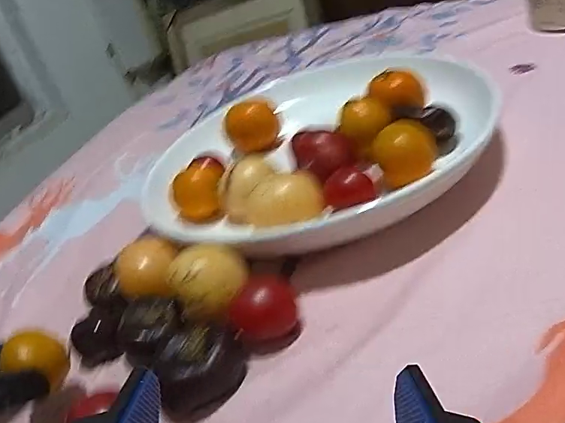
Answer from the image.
**Question:** If the image is cropped to the columns between its left edge and the rough tan round fruit at 206,275's center, is the dark fruit at 348,187's center inside the crop?
[A] no [B] yes
**Answer:** [A] no

**Question:** Which side of the dark fruit at 348,187 is the inner side, facing the rough tan round fruit at 206,275, in the image, left or right?
[A] right [B] left
**Answer:** [B] left

**Question:** If y counts upward from the bottom of the image, does min(y of the dark fruit at 348,187, y of the rough tan round fruit at 206,275) equal the y of the dark fruit at 348,187?
[A] yes [B] no
**Answer:** [B] no

